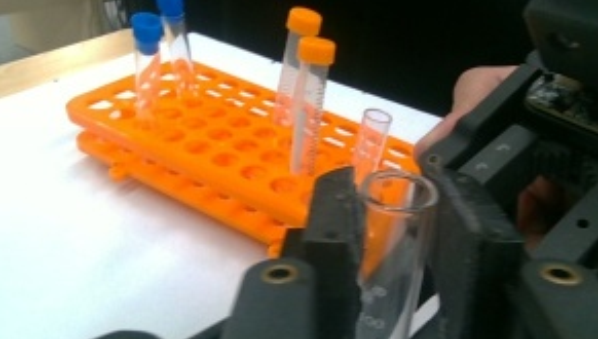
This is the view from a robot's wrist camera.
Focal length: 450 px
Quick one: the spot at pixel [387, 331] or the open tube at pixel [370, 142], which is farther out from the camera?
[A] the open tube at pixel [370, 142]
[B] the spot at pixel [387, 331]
A
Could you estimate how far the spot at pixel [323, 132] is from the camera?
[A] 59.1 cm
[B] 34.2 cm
B
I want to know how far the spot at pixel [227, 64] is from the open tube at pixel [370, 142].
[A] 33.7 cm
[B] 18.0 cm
A
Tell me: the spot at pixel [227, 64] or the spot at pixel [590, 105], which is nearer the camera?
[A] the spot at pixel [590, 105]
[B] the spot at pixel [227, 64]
A
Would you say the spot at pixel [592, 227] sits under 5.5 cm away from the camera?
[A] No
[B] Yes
A
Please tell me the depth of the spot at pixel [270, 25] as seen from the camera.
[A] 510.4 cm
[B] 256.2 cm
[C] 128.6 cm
C
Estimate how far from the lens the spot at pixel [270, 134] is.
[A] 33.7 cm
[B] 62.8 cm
A
